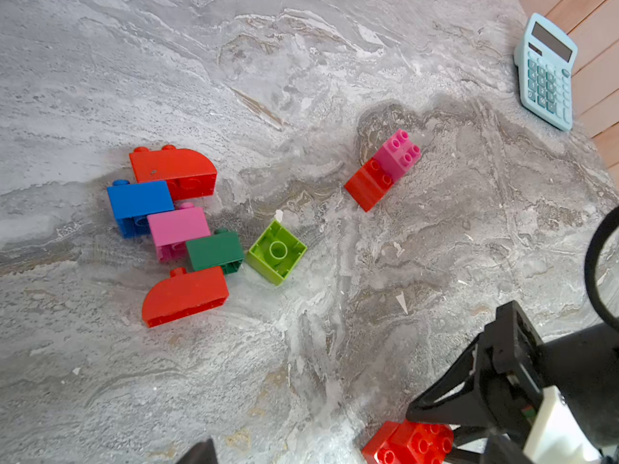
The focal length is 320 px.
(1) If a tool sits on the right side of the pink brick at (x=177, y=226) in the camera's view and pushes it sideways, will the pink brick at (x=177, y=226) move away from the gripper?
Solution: yes
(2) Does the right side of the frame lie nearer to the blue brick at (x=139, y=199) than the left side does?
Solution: no
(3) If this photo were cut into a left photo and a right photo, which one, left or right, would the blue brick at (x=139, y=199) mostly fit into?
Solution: left
